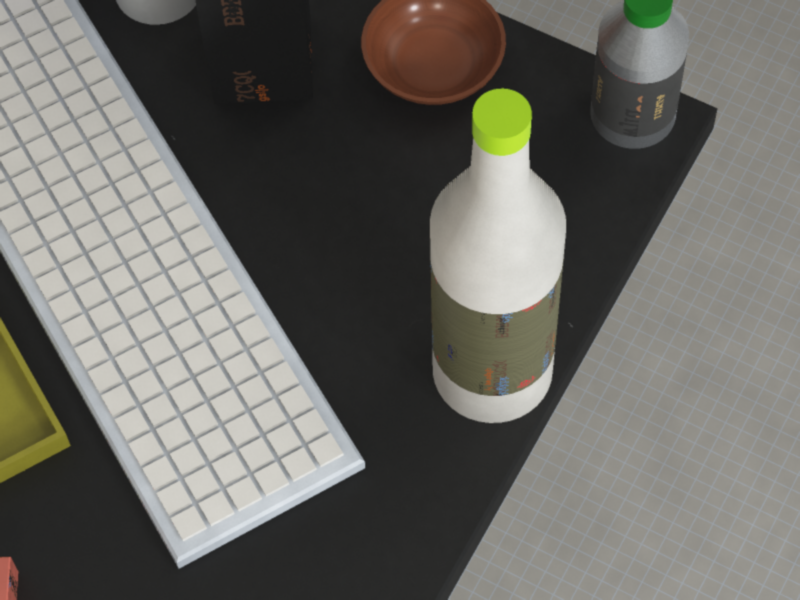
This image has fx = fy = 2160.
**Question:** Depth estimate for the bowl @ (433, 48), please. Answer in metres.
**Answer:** 1.48

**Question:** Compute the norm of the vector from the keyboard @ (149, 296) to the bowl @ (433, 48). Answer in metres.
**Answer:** 0.27

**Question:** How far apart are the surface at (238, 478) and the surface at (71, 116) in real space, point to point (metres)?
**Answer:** 0.29

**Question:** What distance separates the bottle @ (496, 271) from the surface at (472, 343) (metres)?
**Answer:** 0.09

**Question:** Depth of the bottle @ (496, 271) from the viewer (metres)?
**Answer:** 1.18

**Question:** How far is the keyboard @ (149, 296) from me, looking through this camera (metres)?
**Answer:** 1.38

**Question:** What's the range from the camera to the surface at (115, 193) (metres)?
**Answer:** 1.42

